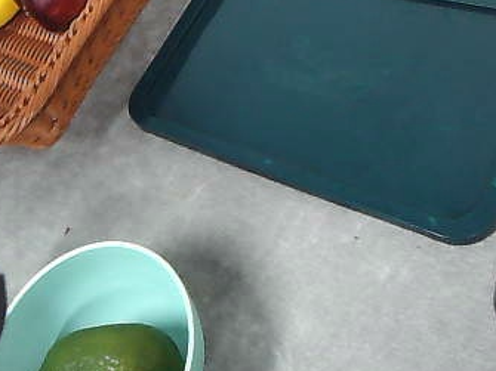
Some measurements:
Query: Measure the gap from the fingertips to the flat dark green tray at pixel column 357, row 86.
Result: 318 mm
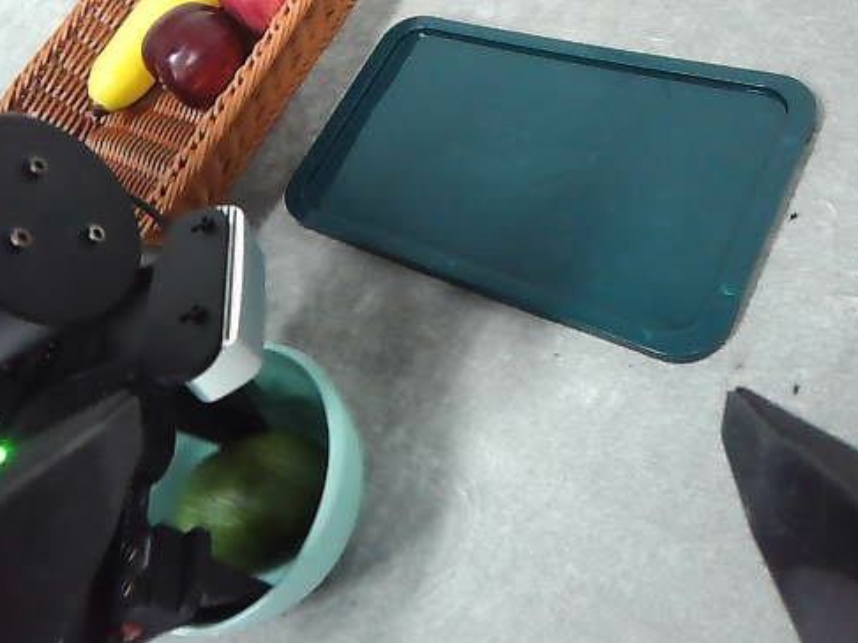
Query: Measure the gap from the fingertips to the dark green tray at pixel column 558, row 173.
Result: 317 mm
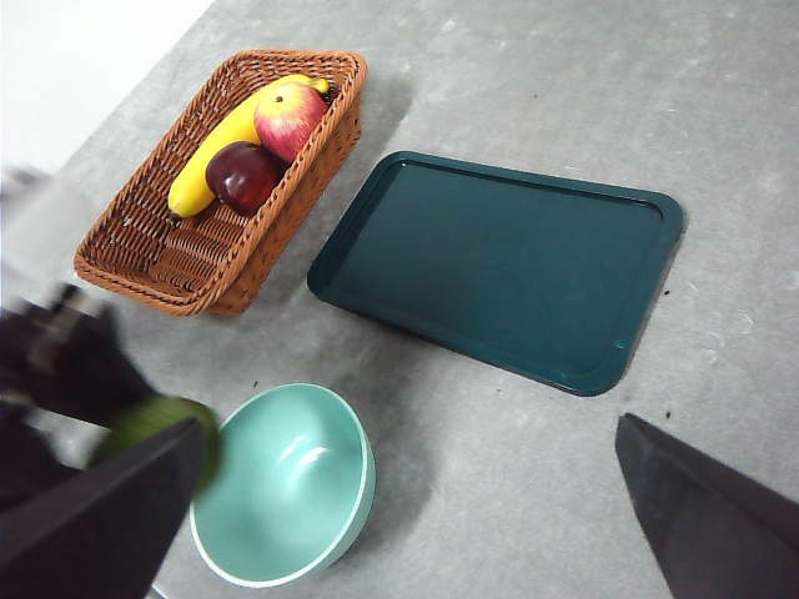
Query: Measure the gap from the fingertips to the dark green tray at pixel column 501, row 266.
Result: 315 mm
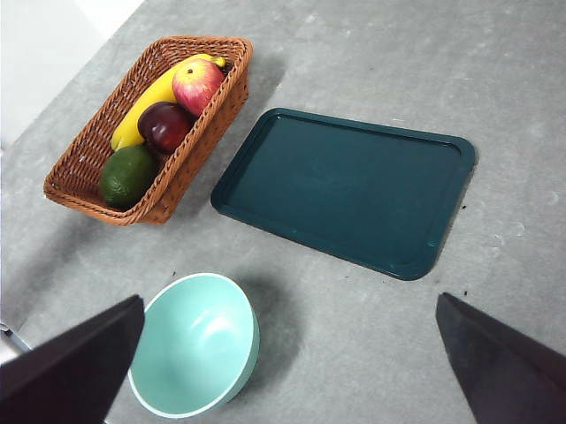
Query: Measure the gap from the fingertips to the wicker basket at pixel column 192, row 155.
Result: 395 mm
